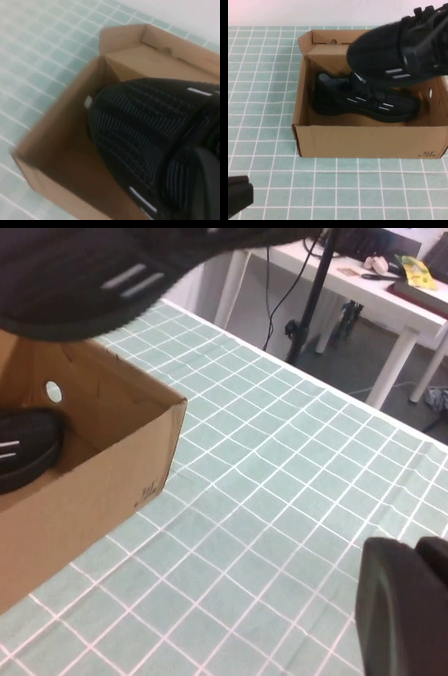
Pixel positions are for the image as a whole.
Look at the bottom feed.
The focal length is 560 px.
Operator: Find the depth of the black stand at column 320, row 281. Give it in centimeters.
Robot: 96.6 cm
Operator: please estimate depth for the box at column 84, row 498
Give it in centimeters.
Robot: 44.1 cm
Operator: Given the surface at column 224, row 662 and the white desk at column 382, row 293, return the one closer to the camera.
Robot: the surface at column 224, row 662
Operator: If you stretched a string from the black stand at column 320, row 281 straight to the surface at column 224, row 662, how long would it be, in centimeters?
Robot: 70.4 cm
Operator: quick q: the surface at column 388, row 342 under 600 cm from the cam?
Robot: yes
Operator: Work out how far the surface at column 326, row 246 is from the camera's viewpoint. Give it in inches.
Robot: 37.1 in
